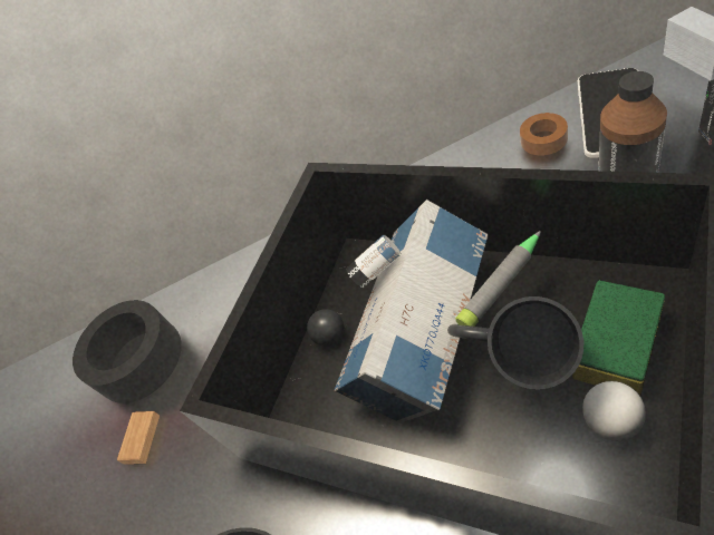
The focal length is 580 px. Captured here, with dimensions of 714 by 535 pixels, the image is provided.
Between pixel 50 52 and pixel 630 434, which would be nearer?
pixel 630 434

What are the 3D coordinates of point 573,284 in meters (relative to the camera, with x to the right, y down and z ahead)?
(0.221, 0.018, 0.591)

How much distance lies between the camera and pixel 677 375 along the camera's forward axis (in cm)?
50.8

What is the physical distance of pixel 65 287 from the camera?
1079mm

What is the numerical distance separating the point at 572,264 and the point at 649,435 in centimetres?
18.8

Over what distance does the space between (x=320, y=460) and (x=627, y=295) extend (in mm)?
309

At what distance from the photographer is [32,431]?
2.255 feet

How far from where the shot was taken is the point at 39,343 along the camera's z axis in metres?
1.151

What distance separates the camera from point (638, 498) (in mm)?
461

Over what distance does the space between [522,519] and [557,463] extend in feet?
0.327

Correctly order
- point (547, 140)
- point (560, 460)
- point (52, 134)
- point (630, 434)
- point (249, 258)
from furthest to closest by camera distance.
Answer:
point (52, 134) > point (249, 258) > point (547, 140) > point (560, 460) > point (630, 434)

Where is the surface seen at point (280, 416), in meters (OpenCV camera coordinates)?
(-0.079, 0.154, 0.599)

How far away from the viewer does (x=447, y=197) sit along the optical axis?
1.959ft

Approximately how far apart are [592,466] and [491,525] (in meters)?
0.102

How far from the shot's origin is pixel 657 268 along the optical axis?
22.65 inches

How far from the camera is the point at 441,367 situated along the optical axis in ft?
1.669

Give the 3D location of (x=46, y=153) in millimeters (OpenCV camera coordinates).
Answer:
(-479, -176, 894)

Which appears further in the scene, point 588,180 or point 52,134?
point 52,134

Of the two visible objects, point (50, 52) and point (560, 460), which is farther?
point (50, 52)

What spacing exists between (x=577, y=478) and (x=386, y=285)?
0.765 feet

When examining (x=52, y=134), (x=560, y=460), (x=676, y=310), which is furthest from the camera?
(x=52, y=134)

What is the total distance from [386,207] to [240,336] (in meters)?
0.219

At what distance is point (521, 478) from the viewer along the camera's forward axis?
1.624 ft
